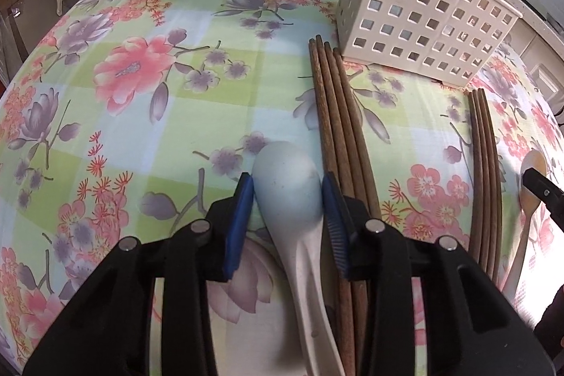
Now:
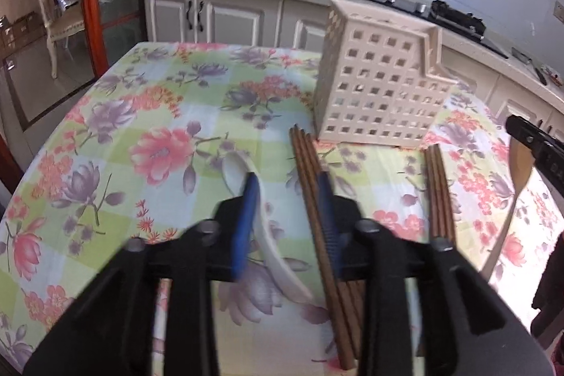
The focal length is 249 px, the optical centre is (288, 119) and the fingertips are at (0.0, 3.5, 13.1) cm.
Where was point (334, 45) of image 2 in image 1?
out of view
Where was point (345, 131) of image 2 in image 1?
[379, 48]
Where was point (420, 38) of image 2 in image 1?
out of view
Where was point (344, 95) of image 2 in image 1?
out of view
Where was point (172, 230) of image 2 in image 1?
[127, 174]
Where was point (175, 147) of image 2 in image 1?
[149, 60]
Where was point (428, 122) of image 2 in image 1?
[480, 58]
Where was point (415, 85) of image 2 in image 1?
[476, 3]
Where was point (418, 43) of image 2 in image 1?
out of view
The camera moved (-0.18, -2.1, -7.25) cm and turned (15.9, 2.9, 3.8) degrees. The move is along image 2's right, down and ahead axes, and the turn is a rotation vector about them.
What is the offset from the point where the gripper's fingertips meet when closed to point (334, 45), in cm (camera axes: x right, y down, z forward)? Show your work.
In image 1: out of view, so can't triangulate
Estimated depth ≈ 23.4 cm
Right of the camera ≈ 4.5 cm
Down from the camera ≈ -7.3 cm
From the fingertips = (right, down, depth) − fingertips = (4.5, -7.3, 23.4) − (0.0, 3.5, 13.1) = (4.5, -10.8, 10.3) cm
Between the fingers? no
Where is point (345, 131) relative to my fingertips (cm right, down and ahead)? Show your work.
In image 1: (379, 48)
Lens distortion: too large to triangulate
Estimated depth ≈ 27.4 cm
Right of the camera ≈ 6.5 cm
Down from the camera ≈ 1.3 cm
From the fingertips = (right, down, depth) − fingertips = (6.5, 1.3, 27.4) − (0.0, 3.5, 13.1) = (6.5, -2.2, 14.3) cm
Between the fingers? no
